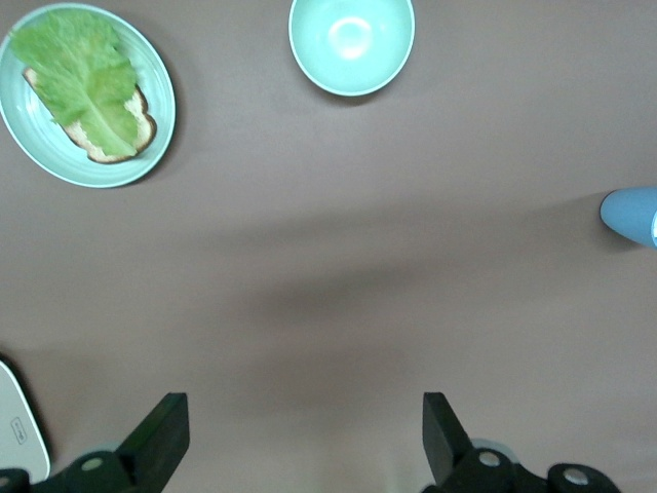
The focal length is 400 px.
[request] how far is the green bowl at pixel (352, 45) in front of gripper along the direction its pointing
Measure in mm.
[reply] about 335 mm
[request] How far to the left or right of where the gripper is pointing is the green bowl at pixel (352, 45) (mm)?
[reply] right: 35 mm
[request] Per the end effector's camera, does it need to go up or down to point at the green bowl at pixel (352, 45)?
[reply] up
